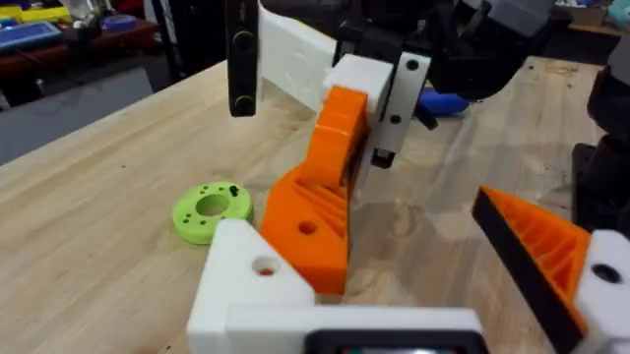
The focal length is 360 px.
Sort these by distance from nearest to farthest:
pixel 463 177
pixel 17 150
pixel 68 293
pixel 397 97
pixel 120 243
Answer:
pixel 397 97, pixel 68 293, pixel 120 243, pixel 463 177, pixel 17 150

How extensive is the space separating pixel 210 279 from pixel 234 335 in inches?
0.88

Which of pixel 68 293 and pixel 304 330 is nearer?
pixel 304 330

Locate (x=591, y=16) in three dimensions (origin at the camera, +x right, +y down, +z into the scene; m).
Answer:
(1.165, -0.687, 1.497)

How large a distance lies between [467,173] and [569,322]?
1.319ft

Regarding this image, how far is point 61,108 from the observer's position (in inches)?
53.96

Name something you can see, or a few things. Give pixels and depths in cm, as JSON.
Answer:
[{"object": "blue screwdriver", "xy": [444, 101], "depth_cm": 58.4}]

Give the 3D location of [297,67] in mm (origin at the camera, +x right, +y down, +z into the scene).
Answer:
(-12, -91, 287)

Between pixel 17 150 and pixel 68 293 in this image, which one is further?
pixel 17 150

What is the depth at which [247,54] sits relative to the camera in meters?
0.321

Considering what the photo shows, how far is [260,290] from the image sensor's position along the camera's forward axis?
0.342 feet

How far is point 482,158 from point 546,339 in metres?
0.269

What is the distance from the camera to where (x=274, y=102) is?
0.657 metres

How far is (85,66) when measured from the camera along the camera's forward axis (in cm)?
138.3

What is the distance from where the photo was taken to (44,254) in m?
0.381

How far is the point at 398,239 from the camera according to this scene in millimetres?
392

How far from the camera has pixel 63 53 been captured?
49.19 inches
